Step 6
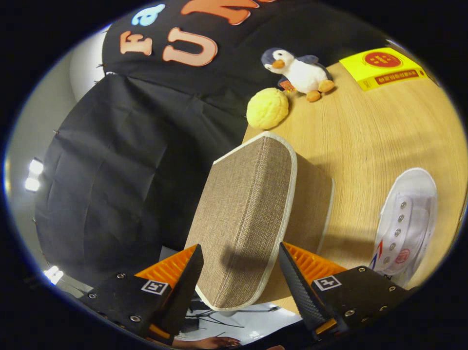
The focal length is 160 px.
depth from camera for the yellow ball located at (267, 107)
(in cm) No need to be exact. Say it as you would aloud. forty-six centimetres
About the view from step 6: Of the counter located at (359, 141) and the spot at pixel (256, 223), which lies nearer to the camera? the spot at pixel (256, 223)
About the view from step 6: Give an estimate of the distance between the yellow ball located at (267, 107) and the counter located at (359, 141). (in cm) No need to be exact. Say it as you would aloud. thirty-one centimetres
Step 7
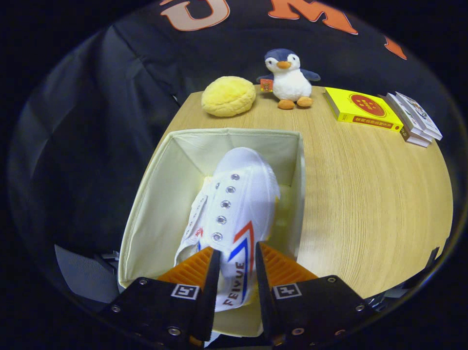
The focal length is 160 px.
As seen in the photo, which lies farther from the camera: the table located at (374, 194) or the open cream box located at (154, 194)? the table
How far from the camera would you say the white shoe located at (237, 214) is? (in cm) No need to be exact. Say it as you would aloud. fifteen centimetres
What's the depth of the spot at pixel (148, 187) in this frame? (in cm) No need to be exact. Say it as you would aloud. twenty-one centimetres
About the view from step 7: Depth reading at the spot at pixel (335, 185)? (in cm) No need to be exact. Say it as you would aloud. twenty-nine centimetres
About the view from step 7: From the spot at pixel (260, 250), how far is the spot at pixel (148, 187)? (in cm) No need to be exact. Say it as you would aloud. eighteen centimetres
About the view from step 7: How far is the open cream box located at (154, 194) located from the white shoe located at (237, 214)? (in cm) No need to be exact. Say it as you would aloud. fourteen centimetres
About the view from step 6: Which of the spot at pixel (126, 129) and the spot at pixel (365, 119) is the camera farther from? the spot at pixel (126, 129)
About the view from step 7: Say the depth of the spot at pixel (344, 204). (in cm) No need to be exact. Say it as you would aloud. twenty-seven centimetres
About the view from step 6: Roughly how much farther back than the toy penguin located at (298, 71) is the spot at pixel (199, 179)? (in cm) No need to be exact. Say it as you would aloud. seventy centimetres
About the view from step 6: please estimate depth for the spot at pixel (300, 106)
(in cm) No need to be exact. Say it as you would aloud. forty-five centimetres
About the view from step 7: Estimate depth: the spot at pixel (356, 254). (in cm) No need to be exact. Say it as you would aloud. twenty centimetres
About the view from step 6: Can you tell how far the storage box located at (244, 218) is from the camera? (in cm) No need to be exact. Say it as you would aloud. fifteen centimetres
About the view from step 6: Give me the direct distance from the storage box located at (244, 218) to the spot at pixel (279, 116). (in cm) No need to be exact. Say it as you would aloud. forty-five centimetres
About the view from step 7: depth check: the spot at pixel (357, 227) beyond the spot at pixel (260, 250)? yes
